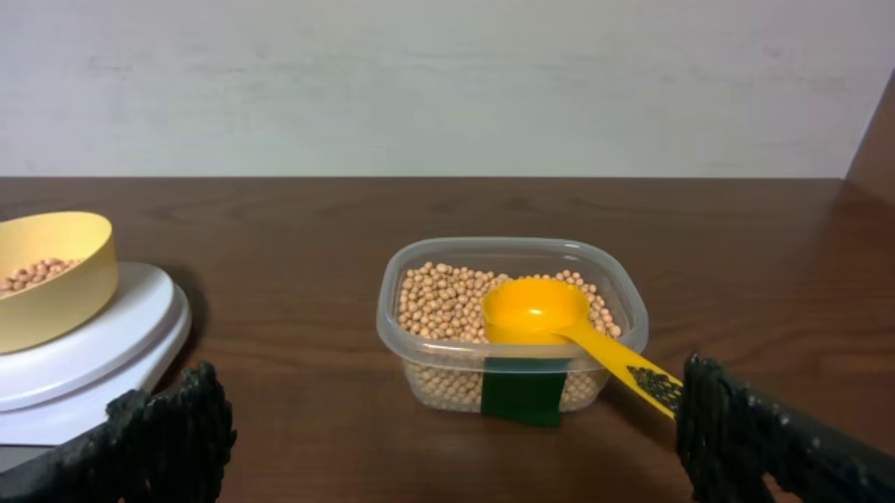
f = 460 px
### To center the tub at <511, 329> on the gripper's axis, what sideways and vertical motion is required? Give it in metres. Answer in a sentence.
Move the gripper 0.038 meters to the right and 0.080 meters down.

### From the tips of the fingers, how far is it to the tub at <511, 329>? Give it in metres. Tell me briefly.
About 0.173 meters straight-line.

